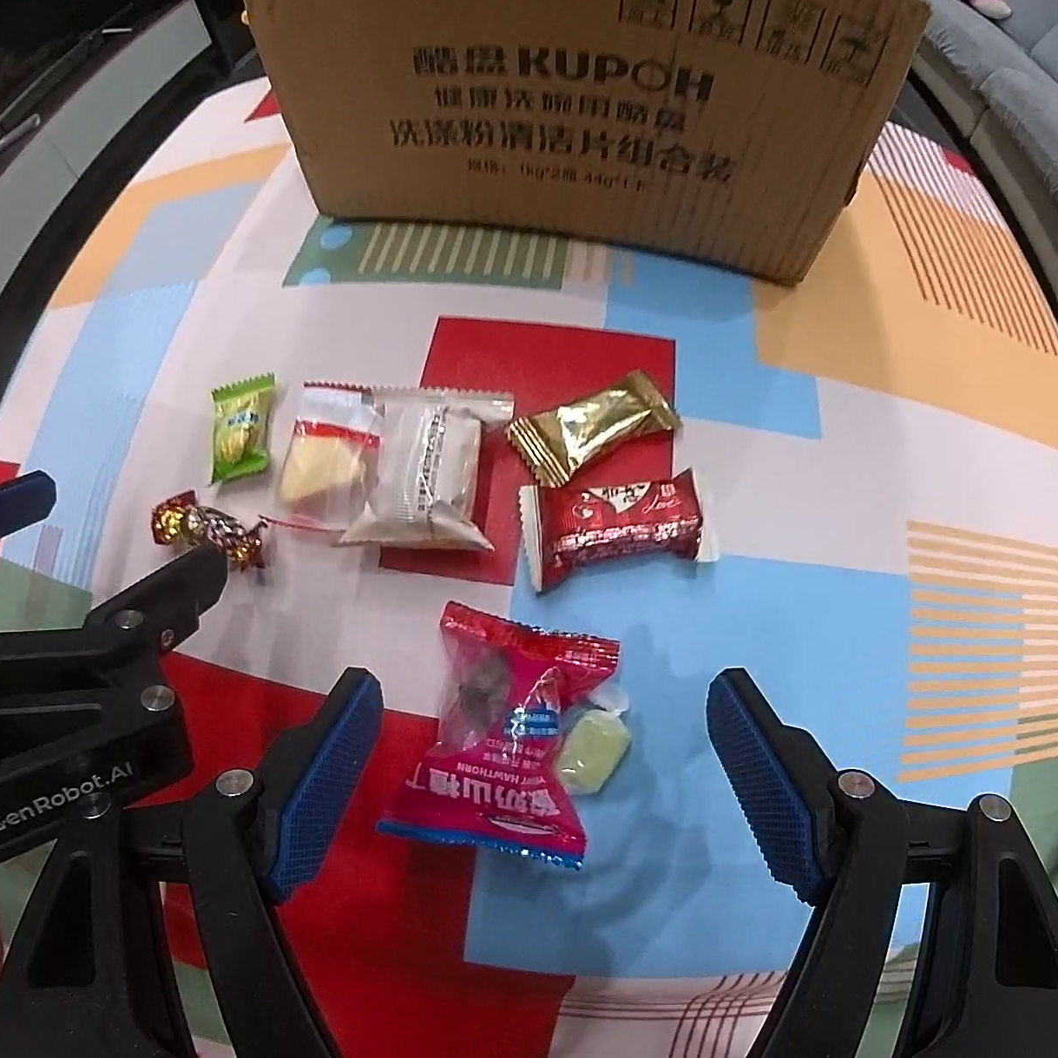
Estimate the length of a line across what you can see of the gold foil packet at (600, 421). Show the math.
Actual size ≈ 5.4 cm
Endpoints: (523, 459), (660, 393)
Apparent size = sqrt((660 - 523)^2 + (459 - 393)^2) = 152 px
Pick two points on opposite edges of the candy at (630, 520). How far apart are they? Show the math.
Actual size ≈ 5.7 cm
Endpoints: (523, 540), (703, 508)
Apparent size = sqrt((703 - 523)^2 + (540 - 508)^2) = 183 px
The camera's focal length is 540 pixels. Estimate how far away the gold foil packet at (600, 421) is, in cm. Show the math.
Depth = focal length * actual size / apparent size = 540 * 5.4 / 152 = 19.2 cm
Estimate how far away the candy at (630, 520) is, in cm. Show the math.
Depth = focal length * actual size / apparent size = 540 * 5.7 / 183 = 16.8 cm
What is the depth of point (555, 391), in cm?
19.2
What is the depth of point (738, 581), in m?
0.17
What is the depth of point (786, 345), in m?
0.20
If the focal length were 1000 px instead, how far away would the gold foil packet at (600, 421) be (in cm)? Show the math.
Depth = focal length * actual size / apparent size = 1000 * 5.4 / 152 = 35.5 cm
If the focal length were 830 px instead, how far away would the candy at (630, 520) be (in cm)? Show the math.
Depth = focal length * actual size / apparent size = 830 * 5.7 / 183 = 25.9 cm
